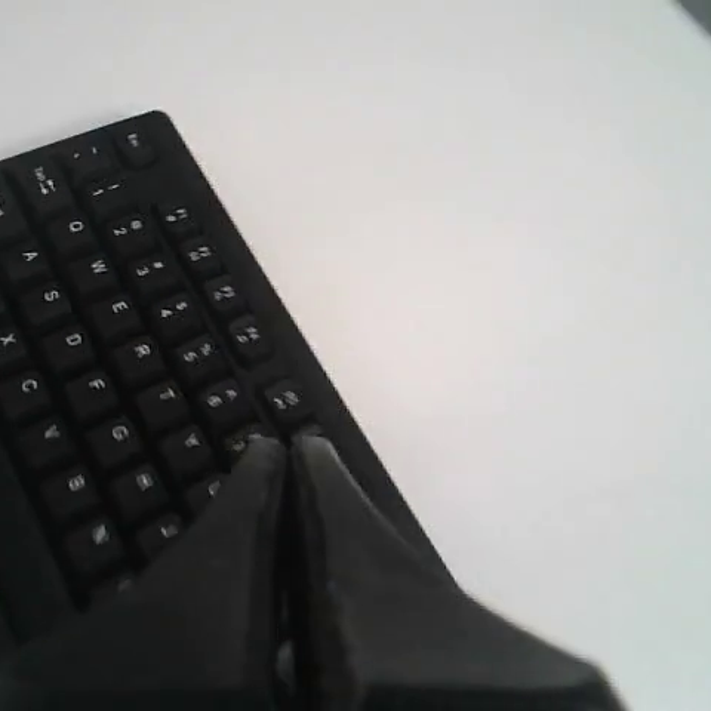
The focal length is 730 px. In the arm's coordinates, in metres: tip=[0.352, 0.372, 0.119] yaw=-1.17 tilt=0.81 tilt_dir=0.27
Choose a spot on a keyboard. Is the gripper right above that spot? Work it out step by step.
Keyboard: at (65, 344)
Spot straight below the gripper: (213, 602)
Offset right in the image ≈ -0.057 m
Offset up in the image ≈ 0.079 m
Image right, in the arm's axes = (cos(yaw), sin(yaw)) = (cos(-1.17), sin(-1.17)) = (0.390, -0.921)
Image up, in the arm's axes = (-sin(yaw), cos(yaw)) = (0.921, 0.390)
Move = offset right × image right + offset up × image up = -0.057 × (0.390, -0.921) + 0.079 × (0.921, 0.390) = (0.051, 0.083) m
Goal = tip + move = (0.352, 0.372) + (0.051, 0.083) = (0.403, 0.455) m
Length of the move = √(0.051² + 0.083²) = 0.097 m
Lined up (within 0.02 m)? 0.097 ≥ 0.02, so no
